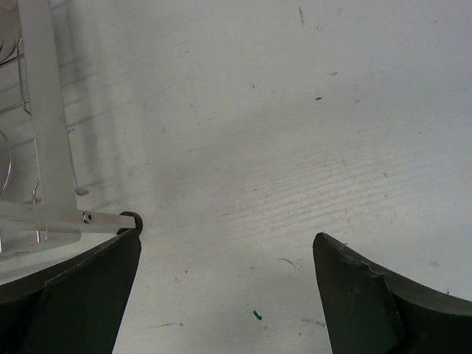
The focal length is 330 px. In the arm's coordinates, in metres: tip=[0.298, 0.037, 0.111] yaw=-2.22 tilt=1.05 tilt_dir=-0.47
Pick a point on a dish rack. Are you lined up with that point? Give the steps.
Dish rack: at (45, 221)
Where the gripper would land, going straight down: (267, 244)
Error right in the image ≈ -0.107 m
Error up in the image ≈ 0.010 m
Image right, in the arm's axes = (cos(yaw), sin(yaw)) = (cos(-2.22), sin(-2.22)) = (-0.605, -0.797)
Image up, in the arm's axes = (-sin(yaw), cos(yaw)) = (0.797, -0.605)
Move = error right × image right + error up × image up = -0.107 × (-0.605, -0.797) + 0.010 × (0.797, -0.605) = (0.073, 0.079) m
New position = tip + move = (0.298, 0.037) + (0.073, 0.079) = (0.371, 0.116) m
Length of the move = √(0.073² + 0.079²) = 0.108 m
Lined up (within 0.02 m)? 0.108 ≥ 0.02, so no
